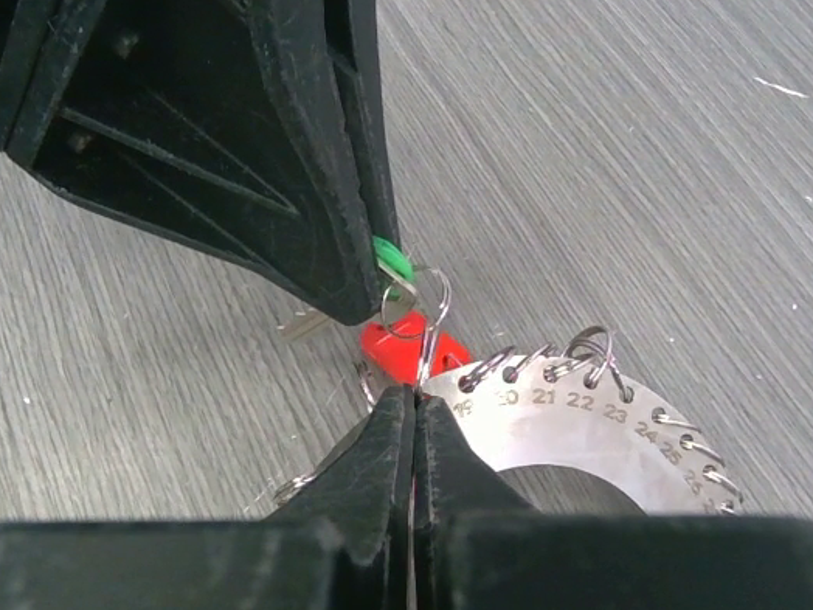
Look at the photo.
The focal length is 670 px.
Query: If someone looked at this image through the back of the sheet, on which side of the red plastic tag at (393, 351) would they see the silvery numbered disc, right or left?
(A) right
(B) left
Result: (B)
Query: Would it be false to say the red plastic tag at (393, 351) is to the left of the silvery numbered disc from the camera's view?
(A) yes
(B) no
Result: (B)
